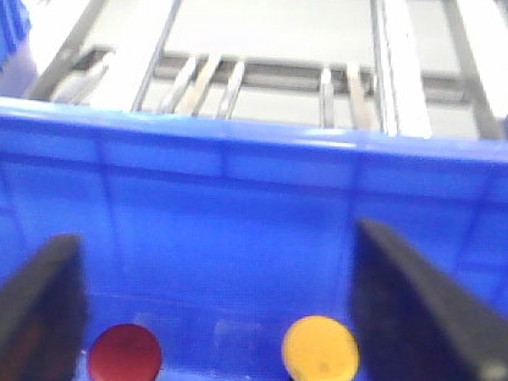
**From the viewpoint of someone standing in front of the camera but facing away from the lens, on which side, left or right, does the red button located at [126, 357] sit relative to the yellow button located at [321, 357]? Answer in JSON.**
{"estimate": "left"}

**If a crop mistakenly cut the red button located at [126, 357] out of the photo, which half was kept, right or left? Answer in JSON.**
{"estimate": "right"}

